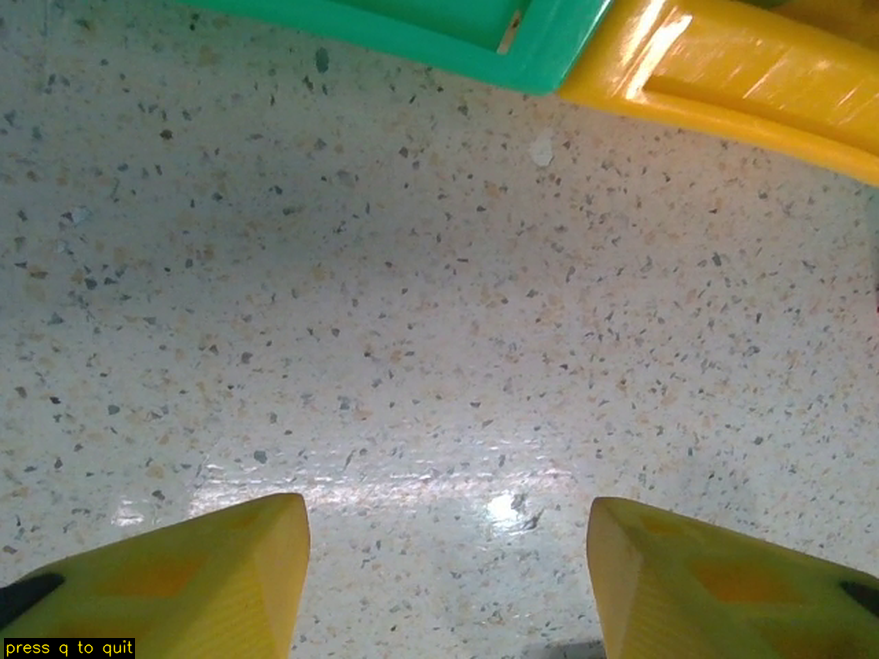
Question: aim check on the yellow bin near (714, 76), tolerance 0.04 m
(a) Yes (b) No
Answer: (b)

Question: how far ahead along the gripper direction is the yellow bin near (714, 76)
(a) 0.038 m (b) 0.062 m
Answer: (b)

